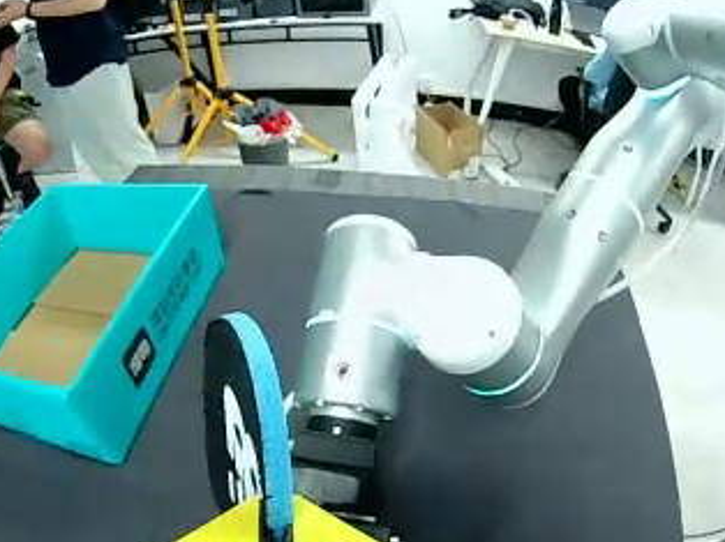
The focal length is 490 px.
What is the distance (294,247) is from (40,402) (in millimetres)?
459

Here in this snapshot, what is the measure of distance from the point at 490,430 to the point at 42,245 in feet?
2.351

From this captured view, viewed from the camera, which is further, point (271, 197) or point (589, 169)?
point (271, 197)

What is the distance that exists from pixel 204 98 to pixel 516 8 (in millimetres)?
1781

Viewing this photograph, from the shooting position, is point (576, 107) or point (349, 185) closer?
point (349, 185)

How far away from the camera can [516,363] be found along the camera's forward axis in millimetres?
406

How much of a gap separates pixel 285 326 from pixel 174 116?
8.378 feet

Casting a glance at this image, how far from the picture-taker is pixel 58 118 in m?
2.461

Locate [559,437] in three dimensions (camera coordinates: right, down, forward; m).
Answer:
(0.240, 0.187, 0.521)

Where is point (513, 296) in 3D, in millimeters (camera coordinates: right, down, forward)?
(124, 19, 386)

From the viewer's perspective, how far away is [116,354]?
46.0 centimetres

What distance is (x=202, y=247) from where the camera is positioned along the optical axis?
65.0cm

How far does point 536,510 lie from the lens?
1.481 feet

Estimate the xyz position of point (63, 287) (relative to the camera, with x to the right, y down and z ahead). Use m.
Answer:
(-0.480, 0.019, 0.683)

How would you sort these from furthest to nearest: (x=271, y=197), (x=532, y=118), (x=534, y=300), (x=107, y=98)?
(x=532, y=118) > (x=107, y=98) > (x=271, y=197) > (x=534, y=300)

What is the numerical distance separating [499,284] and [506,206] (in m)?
0.537

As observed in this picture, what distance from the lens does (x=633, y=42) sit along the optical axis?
16.21 inches

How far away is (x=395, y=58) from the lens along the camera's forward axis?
105.49 inches

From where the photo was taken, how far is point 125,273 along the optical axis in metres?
0.715

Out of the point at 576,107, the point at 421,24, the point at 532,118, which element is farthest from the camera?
the point at 532,118

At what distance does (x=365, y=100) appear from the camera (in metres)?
2.190

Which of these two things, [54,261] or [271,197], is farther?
[271,197]

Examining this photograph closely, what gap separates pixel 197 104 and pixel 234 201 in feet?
6.528
